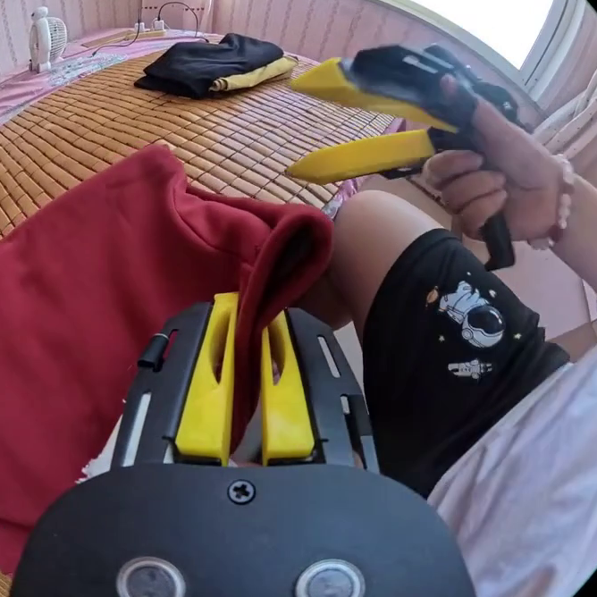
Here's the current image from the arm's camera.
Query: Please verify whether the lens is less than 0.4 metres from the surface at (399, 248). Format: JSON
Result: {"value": true}
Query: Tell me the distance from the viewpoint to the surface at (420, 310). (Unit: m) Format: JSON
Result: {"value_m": 0.251}
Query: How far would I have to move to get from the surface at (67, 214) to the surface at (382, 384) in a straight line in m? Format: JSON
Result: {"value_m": 0.402}
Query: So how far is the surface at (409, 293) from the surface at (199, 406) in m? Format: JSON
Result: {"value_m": 0.252}
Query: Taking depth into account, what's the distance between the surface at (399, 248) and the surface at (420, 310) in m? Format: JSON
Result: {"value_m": 0.085}
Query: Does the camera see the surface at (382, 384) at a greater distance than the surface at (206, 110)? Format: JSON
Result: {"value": false}
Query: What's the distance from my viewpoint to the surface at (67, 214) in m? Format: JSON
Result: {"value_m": 0.190}
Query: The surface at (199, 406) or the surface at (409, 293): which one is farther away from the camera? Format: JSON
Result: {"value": "surface at (409, 293)"}
